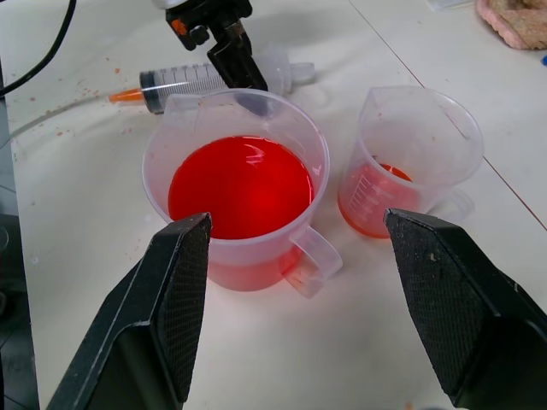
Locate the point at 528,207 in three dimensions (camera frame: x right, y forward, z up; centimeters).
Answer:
(22.0, 28.4, -0.3)

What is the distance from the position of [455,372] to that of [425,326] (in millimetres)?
13

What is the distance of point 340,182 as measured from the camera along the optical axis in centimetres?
27.7

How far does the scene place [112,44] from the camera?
13.79 inches

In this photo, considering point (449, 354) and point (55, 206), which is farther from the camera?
point (55, 206)

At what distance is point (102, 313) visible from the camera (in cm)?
6.0

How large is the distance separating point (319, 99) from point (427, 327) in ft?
0.92

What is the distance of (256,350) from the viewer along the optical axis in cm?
22.3

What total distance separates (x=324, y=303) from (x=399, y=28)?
0.33m

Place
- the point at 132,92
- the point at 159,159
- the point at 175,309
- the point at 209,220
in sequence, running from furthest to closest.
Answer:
the point at 132,92
the point at 159,159
the point at 209,220
the point at 175,309

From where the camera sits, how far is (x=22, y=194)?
0.27 m

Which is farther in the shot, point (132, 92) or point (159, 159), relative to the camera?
point (132, 92)

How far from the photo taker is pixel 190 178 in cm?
19.5

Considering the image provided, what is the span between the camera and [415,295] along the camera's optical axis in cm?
8.4

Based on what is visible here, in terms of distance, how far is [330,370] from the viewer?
0.22 metres

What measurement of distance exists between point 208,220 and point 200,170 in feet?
0.33

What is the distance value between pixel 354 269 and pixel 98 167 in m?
0.23

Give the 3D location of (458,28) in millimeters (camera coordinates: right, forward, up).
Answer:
(221, 391, 205)

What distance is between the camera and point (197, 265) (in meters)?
0.08

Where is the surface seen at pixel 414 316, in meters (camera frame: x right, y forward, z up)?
(0.037, 0.085, -0.029)

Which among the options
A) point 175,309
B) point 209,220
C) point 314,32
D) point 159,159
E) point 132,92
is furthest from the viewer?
point 314,32

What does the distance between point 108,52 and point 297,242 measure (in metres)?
0.30
